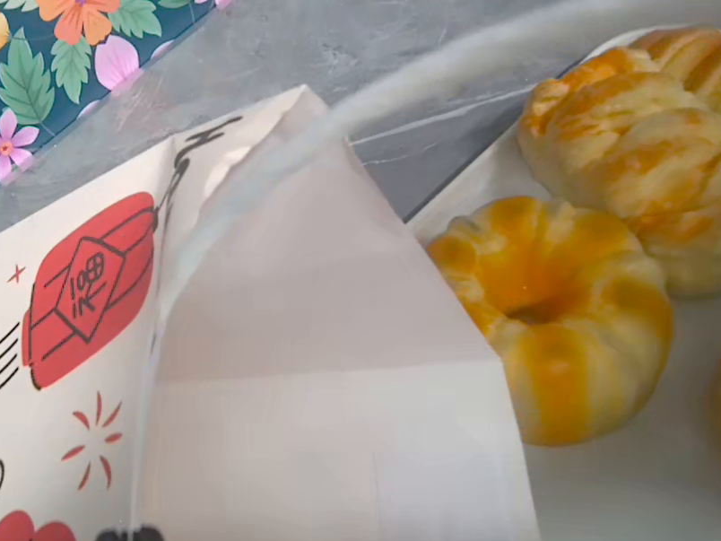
**From the camera, how far is the tray at pixel (658,517)? No need to be exact.**
27 cm

**How much more remote from the camera is the surface at (678,114) than the surface at (69,424)? No need to be exact.**
19 cm

**Along the optical axis, what's the offset from the surface at (594,459) to the surface at (436,162)? No need to be exact.**
9 cm

**Find the distance between the surface at (37,313) and the camera. No need to be exact.**
15 cm

**Of the surface at (624,370) and the surface at (324,89), which one is farther from the camera?**
the surface at (324,89)

**Give an estimate of the distance between the tray at pixel (658,517) and the surface at (37,313). No need to be exact.**
23 cm

**Measure how far the surface at (436,162) and the surface at (678,114) are from each other. No need to be exact.**
11 cm

